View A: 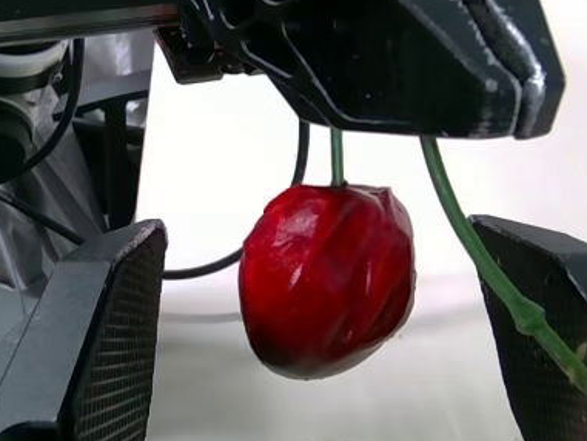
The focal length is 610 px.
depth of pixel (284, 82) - 3 inches.
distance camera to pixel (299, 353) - 3 inches.
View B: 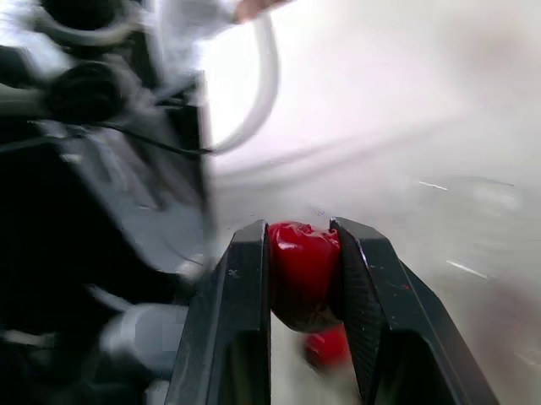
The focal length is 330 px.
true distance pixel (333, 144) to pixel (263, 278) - 10 inches.
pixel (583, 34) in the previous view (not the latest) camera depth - 18 inches.
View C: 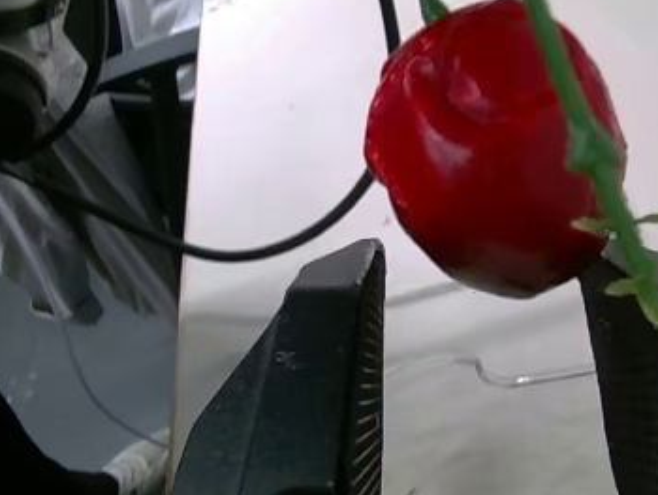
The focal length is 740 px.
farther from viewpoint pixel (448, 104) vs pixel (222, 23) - Pixel (222, 23).
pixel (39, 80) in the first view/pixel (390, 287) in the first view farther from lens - Pixel (39, 80) in the first view.
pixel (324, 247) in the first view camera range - 3 inches.
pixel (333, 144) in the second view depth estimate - 12 inches.
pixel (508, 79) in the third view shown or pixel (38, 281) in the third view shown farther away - Pixel (38, 281) in the third view shown.
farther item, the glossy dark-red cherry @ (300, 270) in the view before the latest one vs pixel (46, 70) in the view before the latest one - Pixel (46, 70) in the view before the latest one.
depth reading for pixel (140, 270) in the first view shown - 4 inches.
